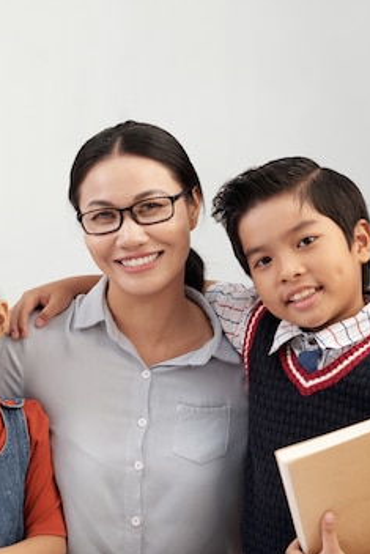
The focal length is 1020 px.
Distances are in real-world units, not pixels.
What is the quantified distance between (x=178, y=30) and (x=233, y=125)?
331mm

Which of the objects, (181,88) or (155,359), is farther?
(181,88)

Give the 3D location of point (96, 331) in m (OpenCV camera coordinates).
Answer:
(-0.15, 0.09, 1.75)

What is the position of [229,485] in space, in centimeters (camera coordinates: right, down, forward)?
(7, 34, 169)

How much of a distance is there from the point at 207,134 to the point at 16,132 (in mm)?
578

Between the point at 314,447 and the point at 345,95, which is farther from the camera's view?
the point at 345,95

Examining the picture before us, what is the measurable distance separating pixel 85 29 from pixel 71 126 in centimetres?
30

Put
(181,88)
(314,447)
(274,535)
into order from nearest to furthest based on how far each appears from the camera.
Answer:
1. (314,447)
2. (274,535)
3. (181,88)

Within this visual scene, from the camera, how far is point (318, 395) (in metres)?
1.50

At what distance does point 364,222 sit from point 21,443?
0.64 metres

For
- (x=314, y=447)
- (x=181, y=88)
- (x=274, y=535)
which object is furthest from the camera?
(x=181, y=88)

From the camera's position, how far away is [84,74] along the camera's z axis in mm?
3054

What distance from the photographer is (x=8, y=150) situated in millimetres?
3054

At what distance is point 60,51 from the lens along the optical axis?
305 centimetres

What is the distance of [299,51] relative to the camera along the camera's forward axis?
309 cm

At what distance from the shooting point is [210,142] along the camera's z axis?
3081 millimetres

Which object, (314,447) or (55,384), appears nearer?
(314,447)

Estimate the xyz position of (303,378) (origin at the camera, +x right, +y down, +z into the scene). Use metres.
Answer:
(0.17, 0.15, 1.52)

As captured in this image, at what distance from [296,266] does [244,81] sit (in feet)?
5.54

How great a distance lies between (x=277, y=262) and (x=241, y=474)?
1.29 feet

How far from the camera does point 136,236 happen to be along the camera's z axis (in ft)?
5.28

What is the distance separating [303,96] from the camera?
10.1ft

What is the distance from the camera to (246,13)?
307 centimetres
